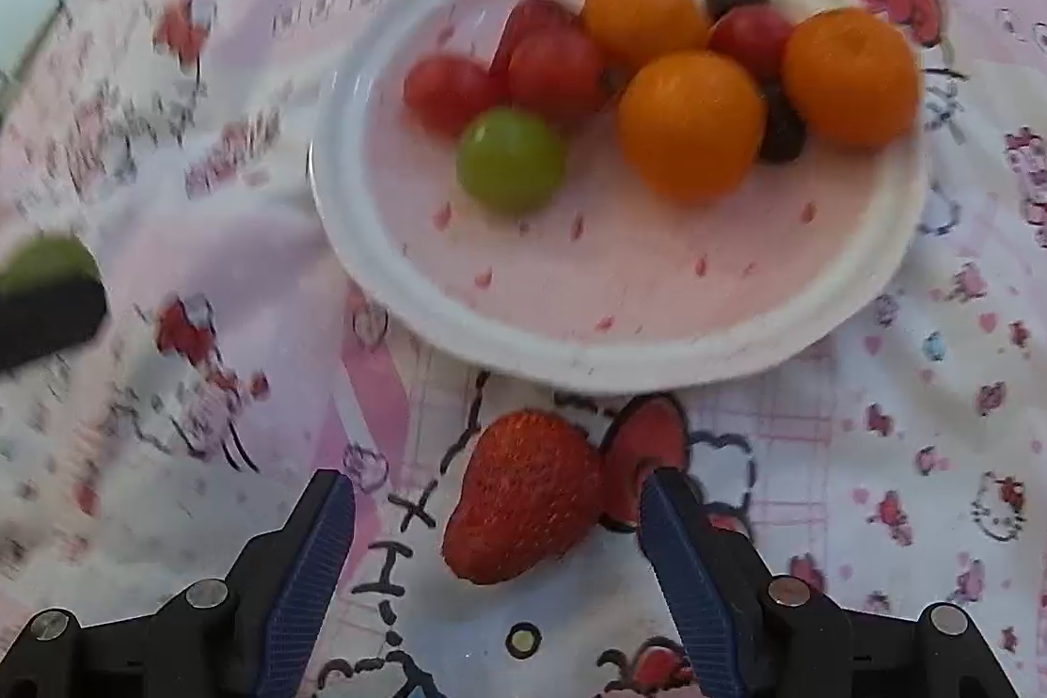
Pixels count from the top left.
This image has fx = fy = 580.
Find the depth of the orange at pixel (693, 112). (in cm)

13.7

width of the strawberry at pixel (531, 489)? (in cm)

3.1

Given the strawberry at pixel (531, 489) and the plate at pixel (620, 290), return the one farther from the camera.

plate

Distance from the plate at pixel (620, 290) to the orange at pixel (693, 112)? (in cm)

5.4

